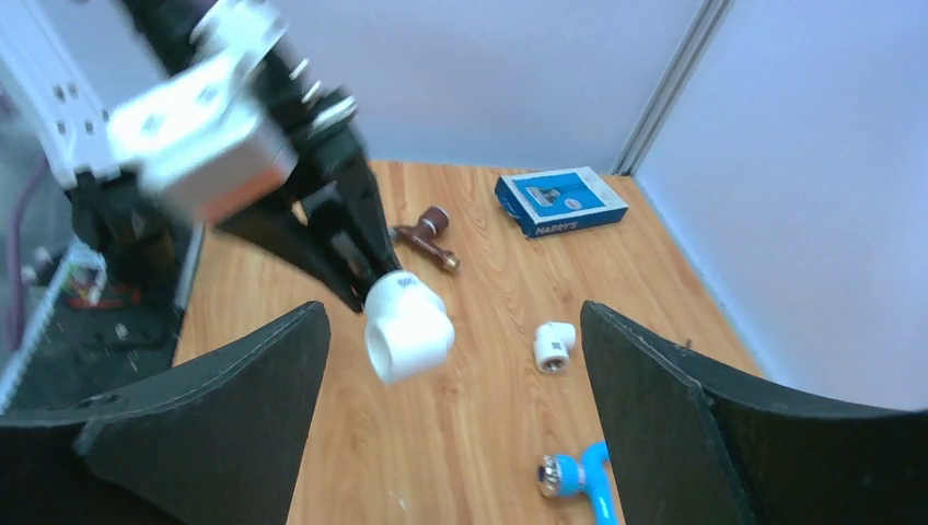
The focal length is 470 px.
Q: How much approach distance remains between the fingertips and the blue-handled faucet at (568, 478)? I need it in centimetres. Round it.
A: 4cm
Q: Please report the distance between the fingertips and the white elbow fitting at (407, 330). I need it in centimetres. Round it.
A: 8cm
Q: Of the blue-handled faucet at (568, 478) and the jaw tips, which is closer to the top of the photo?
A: the jaw tips
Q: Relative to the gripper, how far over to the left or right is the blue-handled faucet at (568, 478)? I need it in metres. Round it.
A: right 0.11m
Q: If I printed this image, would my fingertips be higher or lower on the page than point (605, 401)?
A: higher
